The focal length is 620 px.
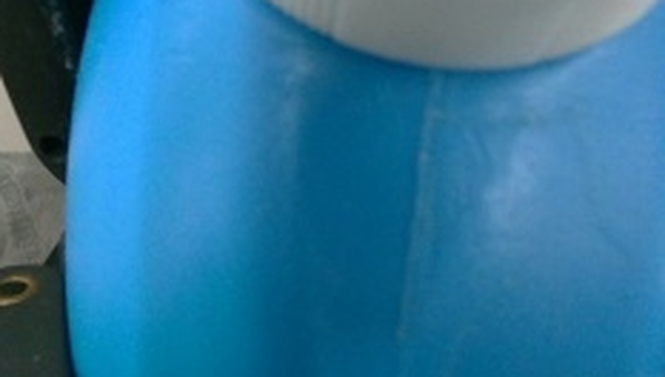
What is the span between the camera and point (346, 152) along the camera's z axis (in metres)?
0.056

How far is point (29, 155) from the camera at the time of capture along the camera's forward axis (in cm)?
43.3

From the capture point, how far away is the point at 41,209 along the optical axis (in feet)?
1.345

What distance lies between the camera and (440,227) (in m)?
0.057

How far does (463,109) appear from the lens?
5.6cm

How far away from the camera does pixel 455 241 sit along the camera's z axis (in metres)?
0.058

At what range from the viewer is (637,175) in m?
0.059

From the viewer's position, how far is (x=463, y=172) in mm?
57

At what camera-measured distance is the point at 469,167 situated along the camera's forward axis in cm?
5.7
